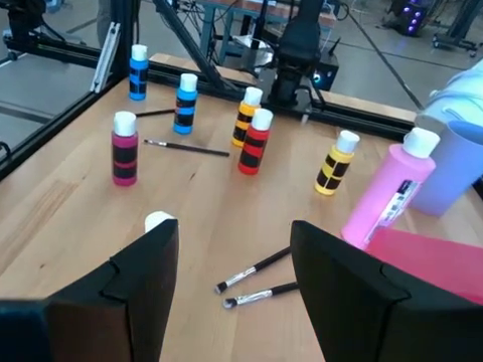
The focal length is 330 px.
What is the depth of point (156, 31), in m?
2.936
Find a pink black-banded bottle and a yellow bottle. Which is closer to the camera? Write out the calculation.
Pink black-banded bottle: at (125, 134), depth ≈ 40.1 cm
Yellow bottle: at (340, 156), depth ≈ 45.7 cm
Compare the depths: 40.1 < 45.7
Closer: pink black-banded bottle
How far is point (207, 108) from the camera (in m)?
0.670
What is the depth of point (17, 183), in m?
0.423
